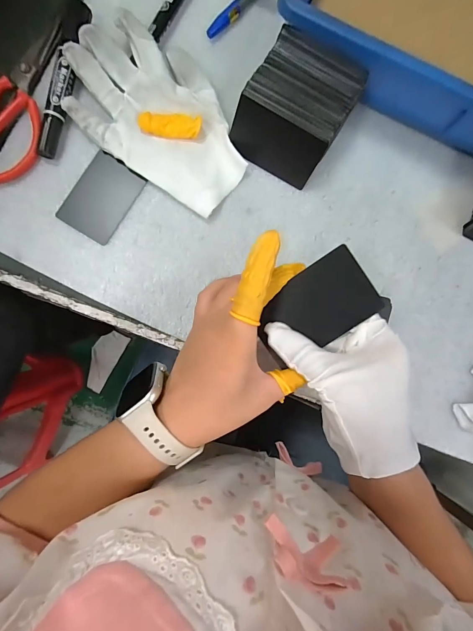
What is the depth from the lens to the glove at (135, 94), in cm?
29.8
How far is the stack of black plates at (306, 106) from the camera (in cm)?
29.5
